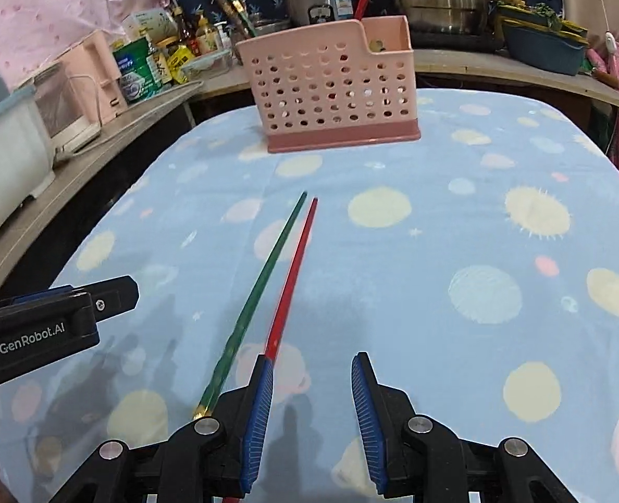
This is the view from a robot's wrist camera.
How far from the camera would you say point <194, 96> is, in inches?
Roughly 26.2 in from the viewpoint.

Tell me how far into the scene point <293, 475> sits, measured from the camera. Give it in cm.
12.8 cm or so.

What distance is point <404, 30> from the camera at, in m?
It's 0.293 m away.

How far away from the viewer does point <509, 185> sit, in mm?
It's about 250 mm away.

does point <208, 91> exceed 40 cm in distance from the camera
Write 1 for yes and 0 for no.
1

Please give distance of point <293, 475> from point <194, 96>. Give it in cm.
My estimate is 76.5 cm.

